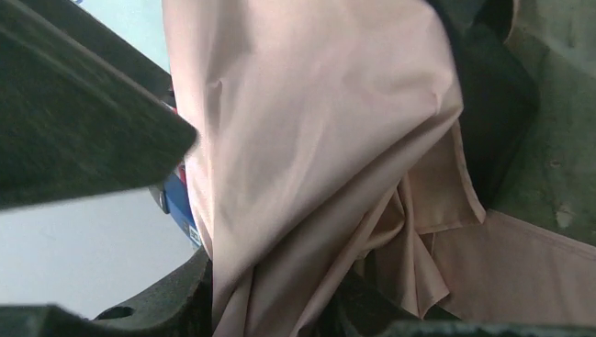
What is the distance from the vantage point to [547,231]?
0.078m

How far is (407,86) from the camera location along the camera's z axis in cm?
6.8

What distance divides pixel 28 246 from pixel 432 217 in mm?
653

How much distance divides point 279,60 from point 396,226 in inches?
2.07

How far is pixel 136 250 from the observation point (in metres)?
0.655

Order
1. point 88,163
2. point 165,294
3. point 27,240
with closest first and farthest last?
point 88,163 < point 165,294 < point 27,240

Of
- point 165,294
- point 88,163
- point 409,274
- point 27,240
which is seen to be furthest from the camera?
point 27,240

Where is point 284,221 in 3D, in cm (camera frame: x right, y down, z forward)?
(-0.3, 1.0, 7.7)

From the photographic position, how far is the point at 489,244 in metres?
0.091

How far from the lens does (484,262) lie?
0.093m

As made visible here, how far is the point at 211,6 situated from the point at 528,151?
72mm

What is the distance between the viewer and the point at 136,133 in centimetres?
6.5

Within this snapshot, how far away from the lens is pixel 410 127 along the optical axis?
67 millimetres

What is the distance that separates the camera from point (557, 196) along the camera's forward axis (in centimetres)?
7.5

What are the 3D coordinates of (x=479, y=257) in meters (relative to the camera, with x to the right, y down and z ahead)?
(0.044, 0.022, 0.095)

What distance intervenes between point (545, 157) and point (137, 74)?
0.383 feet

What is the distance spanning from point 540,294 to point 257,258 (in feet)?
0.195

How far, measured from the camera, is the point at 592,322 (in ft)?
0.237

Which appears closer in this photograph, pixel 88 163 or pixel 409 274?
pixel 88 163

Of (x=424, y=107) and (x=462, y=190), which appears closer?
(x=424, y=107)

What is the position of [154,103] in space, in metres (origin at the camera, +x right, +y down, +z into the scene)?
(-0.024, -0.011, 0.066)

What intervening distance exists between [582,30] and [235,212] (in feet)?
0.234

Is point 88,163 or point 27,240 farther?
point 27,240
